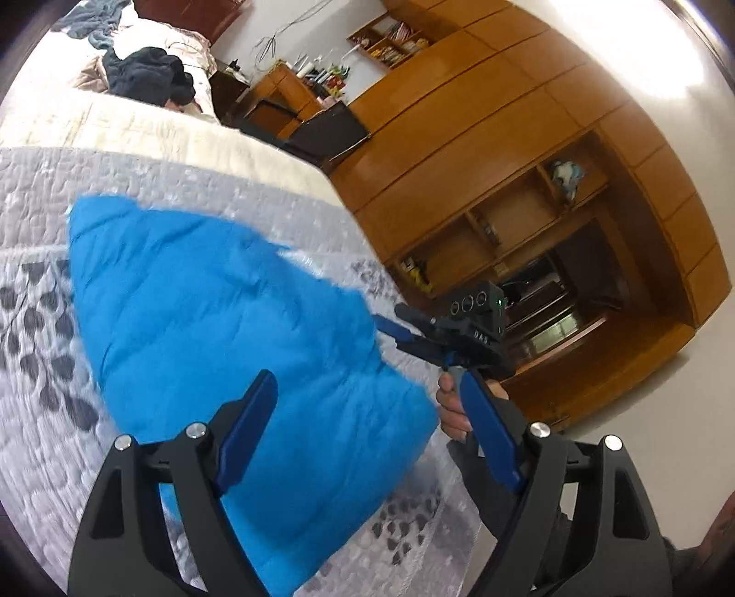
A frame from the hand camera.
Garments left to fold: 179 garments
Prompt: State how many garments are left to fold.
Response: There are 179 garments left to fold.

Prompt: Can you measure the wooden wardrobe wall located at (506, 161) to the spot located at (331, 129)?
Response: 1.13 meters.

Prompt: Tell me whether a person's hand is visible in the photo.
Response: Yes, a hand is visible.

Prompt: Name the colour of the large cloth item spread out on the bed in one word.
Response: Blue

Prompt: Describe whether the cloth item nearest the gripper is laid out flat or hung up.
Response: Laid out flat

